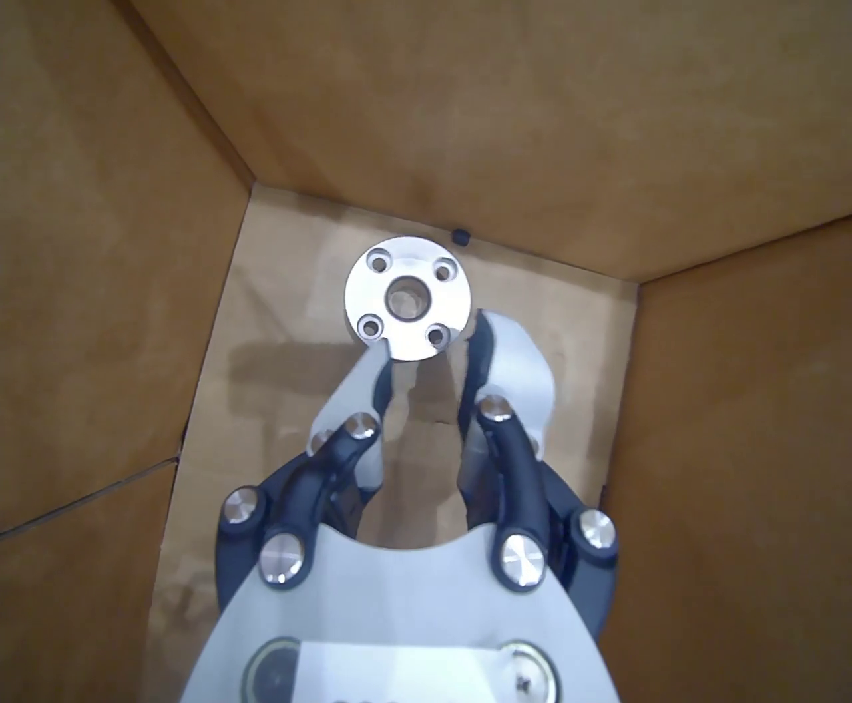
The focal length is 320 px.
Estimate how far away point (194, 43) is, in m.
0.09
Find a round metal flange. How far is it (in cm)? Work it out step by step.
Location: (407, 293)
Endpoints: (354, 264), (462, 329)
Size in the image = √((462 − 354)² + (329 − 264)²) = 126 px
True size ≈ 5.6 cm
Distance = focal length × true size / size in the image = 320 × 5.6 / 126 = 14.2 cm
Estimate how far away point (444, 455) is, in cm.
16.1
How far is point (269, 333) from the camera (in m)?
0.16
